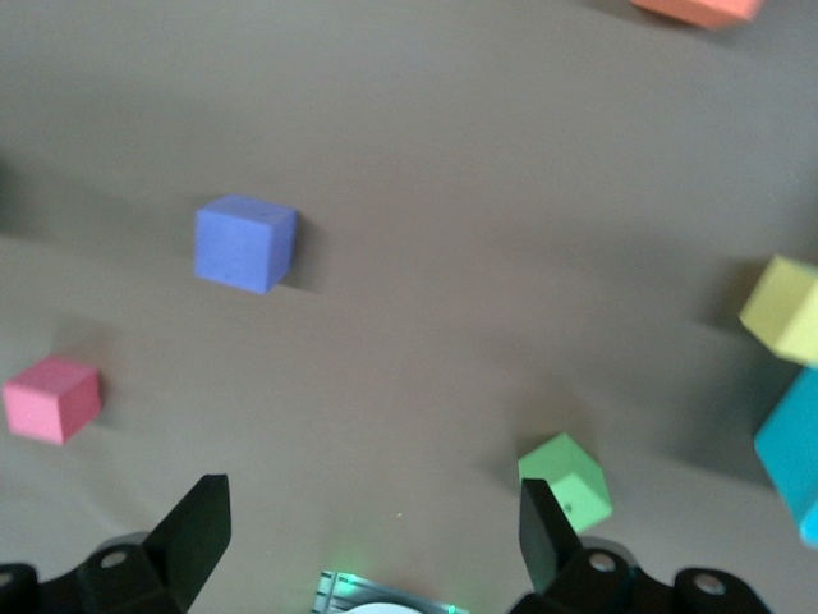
**What lateral offset separates the grainy sky-blue foam cube at [246, 236] from the gripper's fingertips?
Options: left 0.120 meters | right 0.120 meters**
left 0.120 meters

**What's the gripper-frame vertical offset between the gripper's line and the grainy sky-blue foam cube at [246, 236]?
Options: down 0.091 meters | up 0.091 meters**
up 0.091 meters

